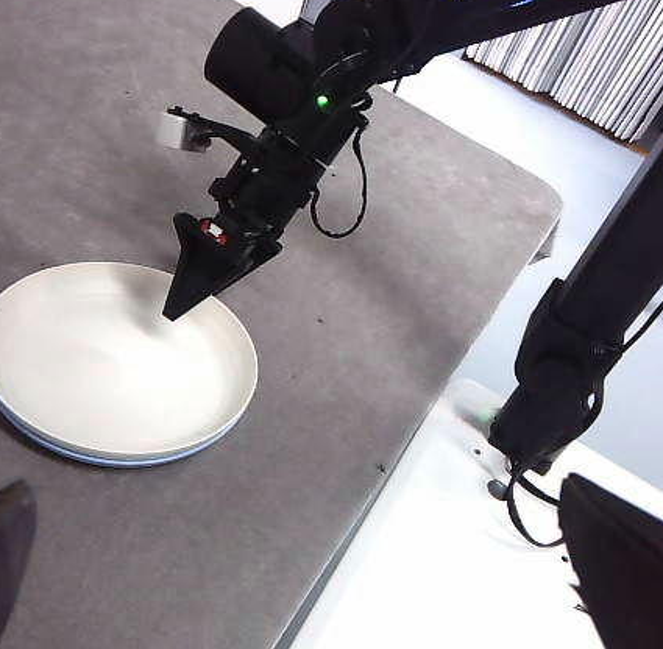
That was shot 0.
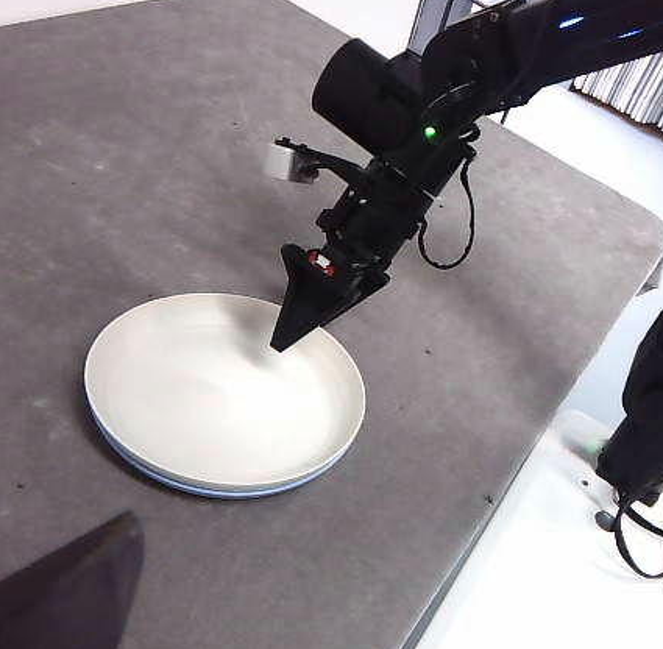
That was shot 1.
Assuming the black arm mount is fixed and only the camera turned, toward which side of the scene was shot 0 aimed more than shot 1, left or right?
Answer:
right
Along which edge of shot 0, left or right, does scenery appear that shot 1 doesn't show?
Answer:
right
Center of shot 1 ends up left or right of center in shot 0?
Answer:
left
